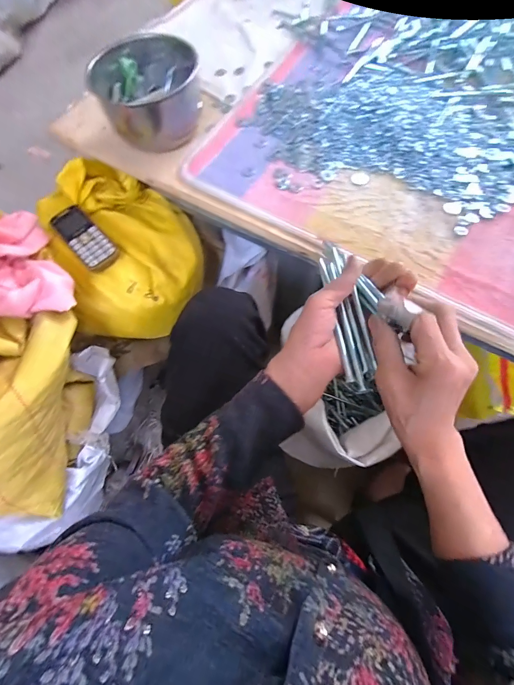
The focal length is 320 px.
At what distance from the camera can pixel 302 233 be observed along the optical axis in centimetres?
46.1

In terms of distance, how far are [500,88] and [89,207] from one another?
2.363 feet

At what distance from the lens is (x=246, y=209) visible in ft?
1.561

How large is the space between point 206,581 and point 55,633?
89mm

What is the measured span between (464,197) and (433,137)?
10.5cm

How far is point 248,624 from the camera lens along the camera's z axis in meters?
0.207

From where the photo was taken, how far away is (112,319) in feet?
1.791

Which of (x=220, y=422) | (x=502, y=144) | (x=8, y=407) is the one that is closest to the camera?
(x=220, y=422)

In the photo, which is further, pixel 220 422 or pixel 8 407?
pixel 8 407

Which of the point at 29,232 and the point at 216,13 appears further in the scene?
the point at 216,13

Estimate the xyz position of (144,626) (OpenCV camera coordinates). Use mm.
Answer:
(-65, 163, 185)

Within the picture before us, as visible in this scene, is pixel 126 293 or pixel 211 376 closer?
pixel 211 376

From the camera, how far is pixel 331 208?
18.45 inches

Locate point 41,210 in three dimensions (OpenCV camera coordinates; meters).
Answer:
(-0.369, -0.227, 0.552)

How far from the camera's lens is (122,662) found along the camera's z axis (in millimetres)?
171

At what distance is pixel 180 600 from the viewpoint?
0.662ft

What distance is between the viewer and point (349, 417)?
65.6 centimetres

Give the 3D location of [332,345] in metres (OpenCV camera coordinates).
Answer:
(0.077, 0.003, 0.325)

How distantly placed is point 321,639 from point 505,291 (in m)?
0.424

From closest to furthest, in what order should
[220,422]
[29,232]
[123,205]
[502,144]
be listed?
1. [220,422]
2. [502,144]
3. [29,232]
4. [123,205]

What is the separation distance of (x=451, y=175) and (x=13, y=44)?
2338 millimetres

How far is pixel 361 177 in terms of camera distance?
0.492m
